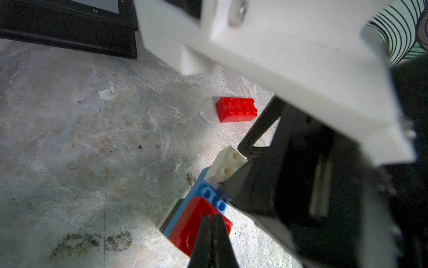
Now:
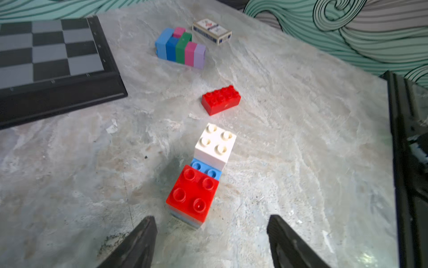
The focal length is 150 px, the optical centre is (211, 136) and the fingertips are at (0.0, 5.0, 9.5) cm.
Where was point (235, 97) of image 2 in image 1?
[252, 113]
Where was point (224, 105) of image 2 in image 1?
[238, 118]
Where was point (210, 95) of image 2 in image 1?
[230, 102]
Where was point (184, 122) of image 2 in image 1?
[193, 119]
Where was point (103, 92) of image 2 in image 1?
[107, 40]
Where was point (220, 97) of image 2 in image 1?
[238, 108]
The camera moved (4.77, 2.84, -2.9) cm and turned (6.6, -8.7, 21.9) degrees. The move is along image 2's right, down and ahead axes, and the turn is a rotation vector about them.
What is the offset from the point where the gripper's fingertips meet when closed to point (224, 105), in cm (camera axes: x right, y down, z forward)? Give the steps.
In image 1: (238, 118)
Lens distortion: small
Corrected for the turn = (238, 118) rotated by (-6.6, 8.7, -21.9) degrees = (256, 121)
Disparity in x = 256 - 224 = 32 px
Pixels from centre = 256 - 211 = 45 px
Depth = (focal length * move right - pixels from centre * move ahead) / disparity = (150 * 4.77 - 45 * (-2.9)) / 32 = (715.5 - (-130.5)) / 32 = 846 / 32 = 26.4 cm
Right of the camera ≈ 2.3 cm
Down from the camera ≈ -5.1 cm
Offset = (right, down, depth) - fingertips = (2.3, -5.1, 26.4) - (0.0, 5.0, 9.5) = (2.3, -10.1, 16.9) cm
Would the fingertips close on that exact spot? no
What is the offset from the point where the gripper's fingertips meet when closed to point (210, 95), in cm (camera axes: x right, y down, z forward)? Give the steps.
In image 1: (230, 102)
Lens distortion: small
Corrected for the turn = (230, 102) rotated by (-6.6, 8.7, -21.9) degrees = (242, 110)
Disparity in x = 242 - 210 = 32 px
Pixels from centre = 242 - 211 = 31 px
Depth = (focal length * move right - pixels from centre * move ahead) / disparity = (150 * 4.77 - 31 * (-2.9)) / 32 = (715.5 - (-89.9)) / 32 = 805.4 / 32 = 25.2 cm
Right of the camera ≈ 0.0 cm
Down from the camera ≈ -6.4 cm
Offset = (right, down, depth) - fingertips = (0.0, -6.4, 25.2) - (0.0, 5.0, 9.5) = (0.0, -11.4, 15.7) cm
Would the fingertips close on that exact spot? no
